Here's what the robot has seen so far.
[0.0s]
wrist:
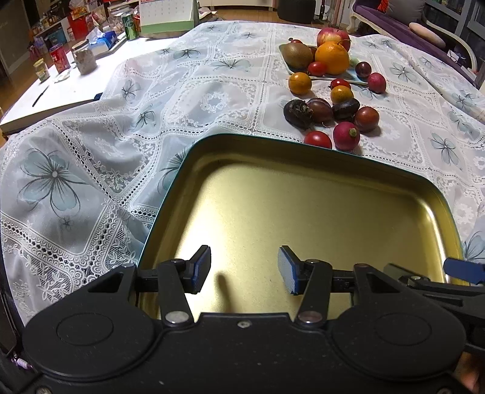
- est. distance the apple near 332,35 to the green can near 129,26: 38.2 inches
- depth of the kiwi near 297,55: 14.0 inches
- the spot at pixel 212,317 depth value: 2.4 inches
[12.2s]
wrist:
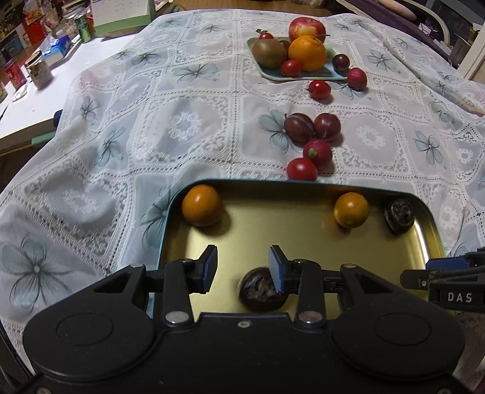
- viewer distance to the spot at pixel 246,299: 7.0 inches
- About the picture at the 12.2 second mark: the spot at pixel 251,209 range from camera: 9.3 inches
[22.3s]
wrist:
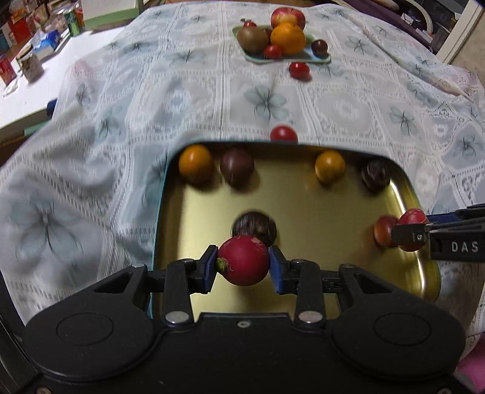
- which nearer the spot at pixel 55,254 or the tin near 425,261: the spot at pixel 55,254
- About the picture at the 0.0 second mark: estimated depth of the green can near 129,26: 29.6 inches
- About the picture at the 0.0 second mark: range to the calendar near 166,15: 26.5 inches
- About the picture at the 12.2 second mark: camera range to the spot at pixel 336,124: 10.7 inches
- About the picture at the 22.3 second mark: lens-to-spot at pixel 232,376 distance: 1.5 inches
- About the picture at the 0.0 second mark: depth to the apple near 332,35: 14.0 inches
